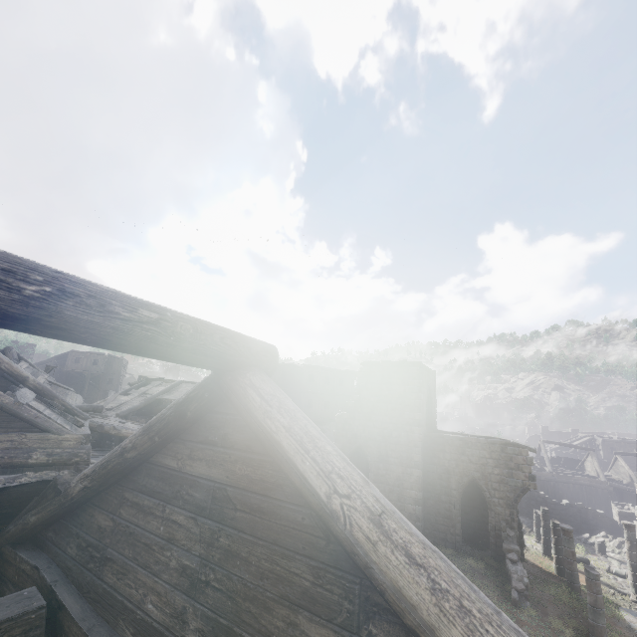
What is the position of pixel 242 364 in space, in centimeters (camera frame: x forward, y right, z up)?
(313, -75, -45)

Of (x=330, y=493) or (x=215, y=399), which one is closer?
(x=330, y=493)

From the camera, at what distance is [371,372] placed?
2267 cm

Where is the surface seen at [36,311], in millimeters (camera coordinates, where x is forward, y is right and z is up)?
(1940, -1719, 45)

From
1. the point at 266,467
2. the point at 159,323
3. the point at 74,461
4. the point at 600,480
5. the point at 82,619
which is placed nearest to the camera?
the point at 159,323

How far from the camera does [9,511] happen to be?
14.0 feet

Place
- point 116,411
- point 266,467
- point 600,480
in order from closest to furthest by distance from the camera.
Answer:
point 266,467 < point 116,411 < point 600,480

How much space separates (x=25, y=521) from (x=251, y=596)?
12.5ft

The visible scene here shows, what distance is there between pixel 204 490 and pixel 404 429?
64.5ft

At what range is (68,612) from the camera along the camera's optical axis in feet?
10.6

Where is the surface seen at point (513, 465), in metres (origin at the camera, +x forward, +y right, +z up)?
(18.38, 11.23, -8.47)

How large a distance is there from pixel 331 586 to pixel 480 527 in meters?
24.7

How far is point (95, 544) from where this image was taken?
142 inches

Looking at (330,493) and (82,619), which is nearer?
(330,493)

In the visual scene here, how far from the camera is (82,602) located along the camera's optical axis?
3367mm

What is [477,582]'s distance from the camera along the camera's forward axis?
1445cm

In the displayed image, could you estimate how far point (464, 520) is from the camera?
2144 centimetres

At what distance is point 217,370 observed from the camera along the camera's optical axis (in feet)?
10.1

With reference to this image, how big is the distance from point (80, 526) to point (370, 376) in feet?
65.4

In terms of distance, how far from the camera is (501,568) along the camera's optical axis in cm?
1689

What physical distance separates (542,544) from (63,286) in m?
31.0

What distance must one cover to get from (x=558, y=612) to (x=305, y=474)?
20388 millimetres

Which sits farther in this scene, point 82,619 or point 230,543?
point 82,619
